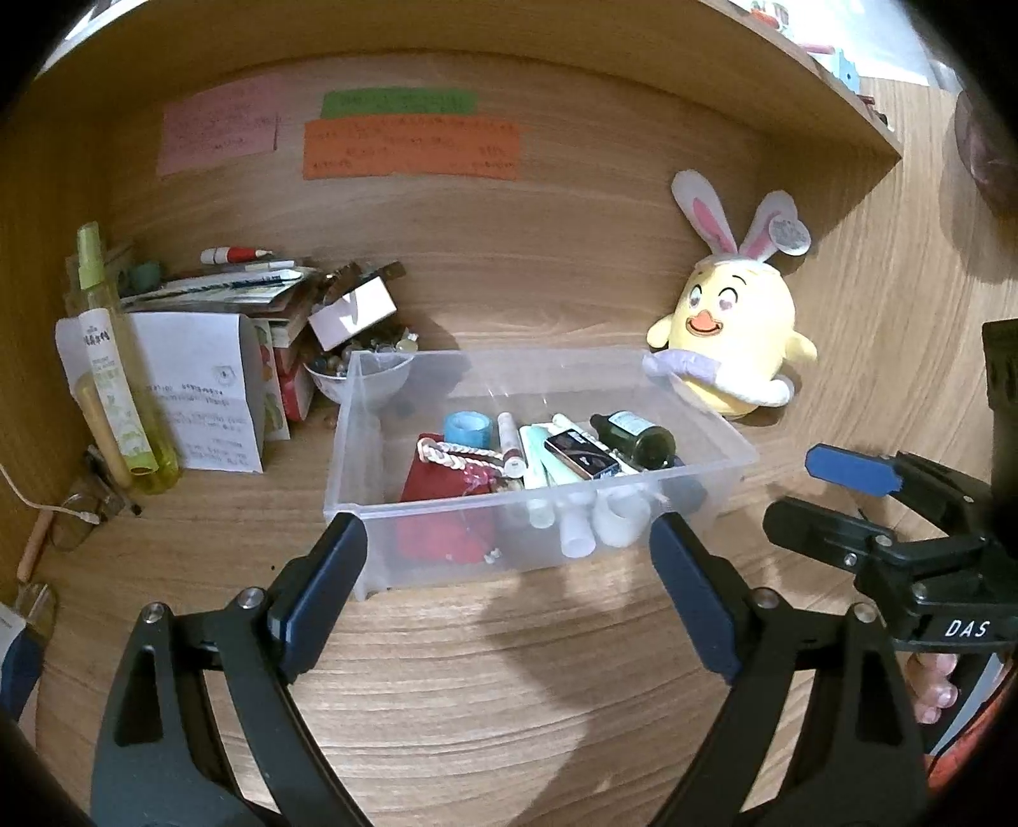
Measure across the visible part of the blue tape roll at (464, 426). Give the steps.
Real size ≈ 3.8 cm
Edge pixels: (443, 425), (492, 432)
Size in pixels = sqrt((492 - 443)^2 + (432 - 425)^2) = 49 px
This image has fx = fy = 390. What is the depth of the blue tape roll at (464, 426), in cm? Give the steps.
Depth = focal length * real size / size in pixels = 390 * 3.8 / 49 = 30.2 cm
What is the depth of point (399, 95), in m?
0.263
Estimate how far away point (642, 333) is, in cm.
46.4
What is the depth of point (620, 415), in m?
0.298
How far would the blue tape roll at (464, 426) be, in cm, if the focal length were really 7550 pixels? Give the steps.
Depth = focal length * real size / size in pixels = 7550 * 3.8 / 49 = 585.5 cm
